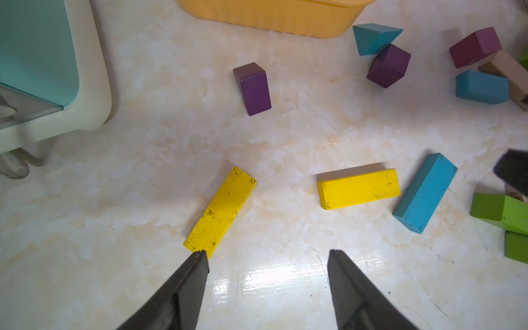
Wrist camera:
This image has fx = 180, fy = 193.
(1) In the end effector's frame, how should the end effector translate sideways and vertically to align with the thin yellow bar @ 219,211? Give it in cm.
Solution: 4.8 cm to the left, 4.3 cm down.
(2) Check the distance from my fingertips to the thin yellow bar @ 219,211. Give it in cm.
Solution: 10.5 cm.
